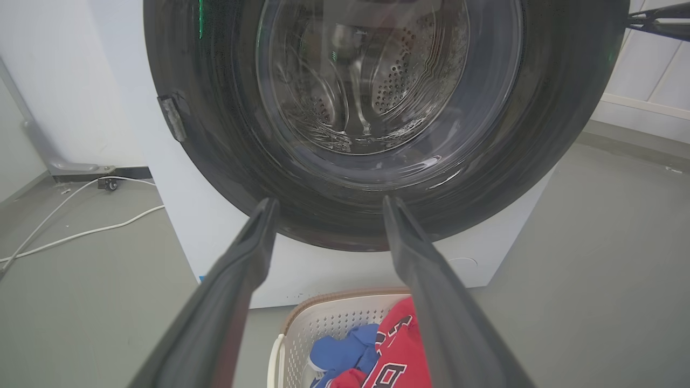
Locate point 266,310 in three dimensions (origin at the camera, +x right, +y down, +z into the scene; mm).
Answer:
(-163, 265, 559)

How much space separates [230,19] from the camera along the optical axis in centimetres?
24.8

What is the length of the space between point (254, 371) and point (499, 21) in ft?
2.12

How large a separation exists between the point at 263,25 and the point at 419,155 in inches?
10.38

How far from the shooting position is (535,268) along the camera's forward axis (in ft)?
2.22

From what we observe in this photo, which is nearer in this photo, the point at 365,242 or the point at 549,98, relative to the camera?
the point at 549,98

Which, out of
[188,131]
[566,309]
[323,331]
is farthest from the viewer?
[566,309]

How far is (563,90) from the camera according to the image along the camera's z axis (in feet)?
0.95

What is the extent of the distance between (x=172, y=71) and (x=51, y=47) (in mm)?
846

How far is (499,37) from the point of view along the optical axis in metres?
0.31

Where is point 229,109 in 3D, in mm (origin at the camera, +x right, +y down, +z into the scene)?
(-126, -84, 292)

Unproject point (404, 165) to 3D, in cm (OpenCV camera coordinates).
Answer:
(9.2, -3.1, 39.9)

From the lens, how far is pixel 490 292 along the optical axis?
2.025 feet

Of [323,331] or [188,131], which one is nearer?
[188,131]

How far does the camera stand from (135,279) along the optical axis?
0.61 meters

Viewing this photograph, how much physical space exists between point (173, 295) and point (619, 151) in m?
1.97

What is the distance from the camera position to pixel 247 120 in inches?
12.08

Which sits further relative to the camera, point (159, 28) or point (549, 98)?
point (549, 98)

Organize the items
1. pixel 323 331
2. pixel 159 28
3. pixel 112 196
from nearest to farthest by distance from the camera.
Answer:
pixel 159 28
pixel 323 331
pixel 112 196

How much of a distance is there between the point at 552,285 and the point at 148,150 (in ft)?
2.85

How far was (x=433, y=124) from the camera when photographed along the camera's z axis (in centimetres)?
39.4

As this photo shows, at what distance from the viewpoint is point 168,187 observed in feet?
1.16

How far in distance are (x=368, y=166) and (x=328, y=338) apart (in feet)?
0.99
